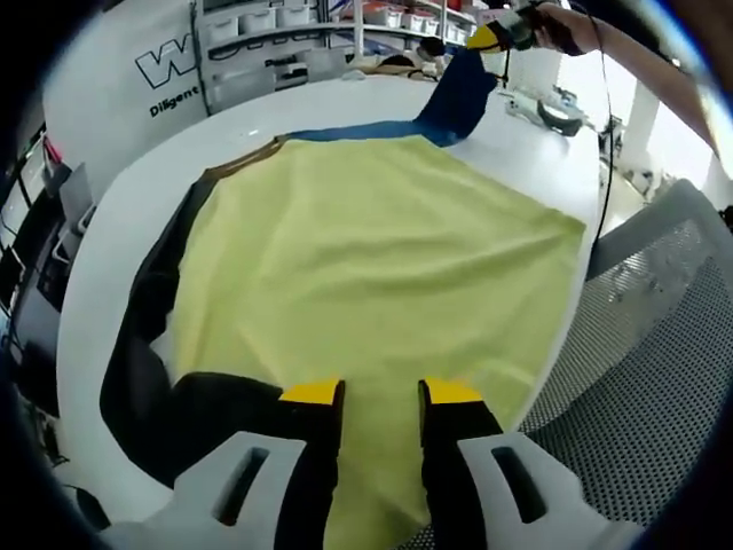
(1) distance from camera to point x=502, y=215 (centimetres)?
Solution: 20.6
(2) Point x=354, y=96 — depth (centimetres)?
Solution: 54.8
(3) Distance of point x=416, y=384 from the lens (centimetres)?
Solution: 11.9
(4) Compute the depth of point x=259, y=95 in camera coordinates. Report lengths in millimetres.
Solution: 1341
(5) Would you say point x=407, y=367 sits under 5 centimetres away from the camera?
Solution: No
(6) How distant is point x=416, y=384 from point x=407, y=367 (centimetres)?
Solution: 1.1
